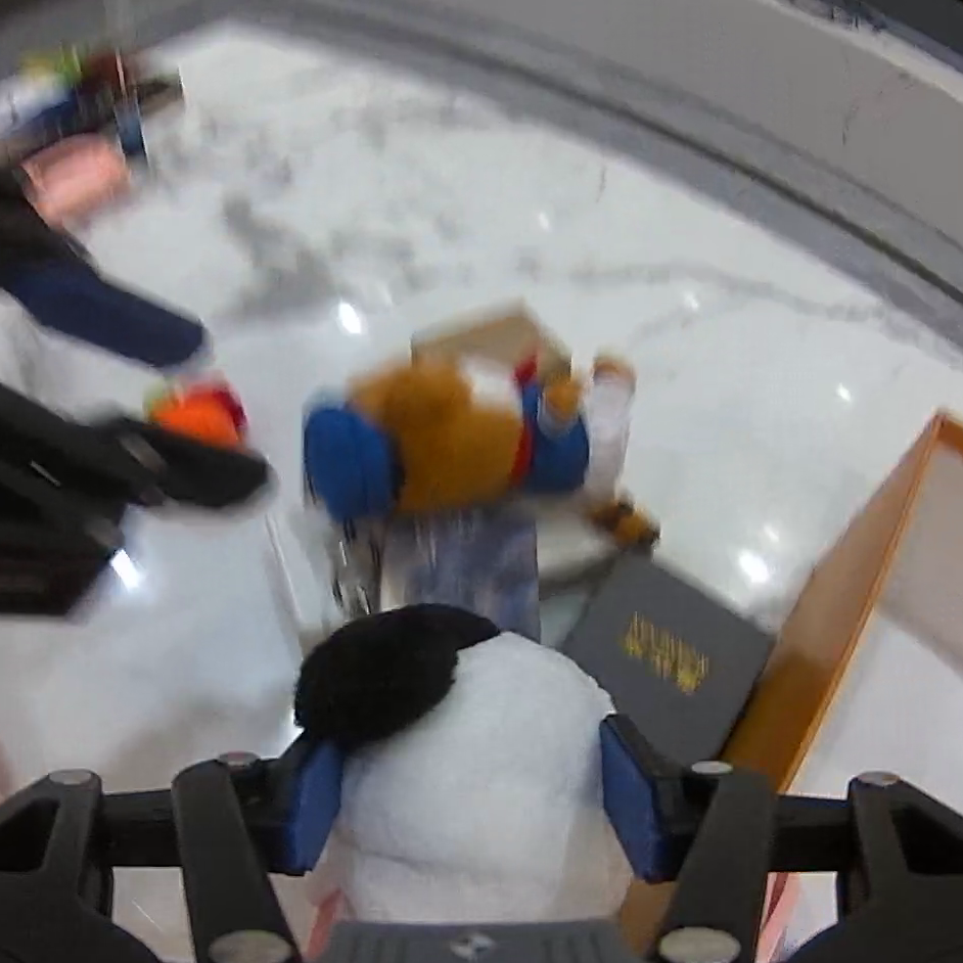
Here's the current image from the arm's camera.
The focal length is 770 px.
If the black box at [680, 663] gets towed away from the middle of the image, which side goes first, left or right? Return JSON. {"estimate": "right"}
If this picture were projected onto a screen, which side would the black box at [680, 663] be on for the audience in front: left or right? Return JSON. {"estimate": "right"}
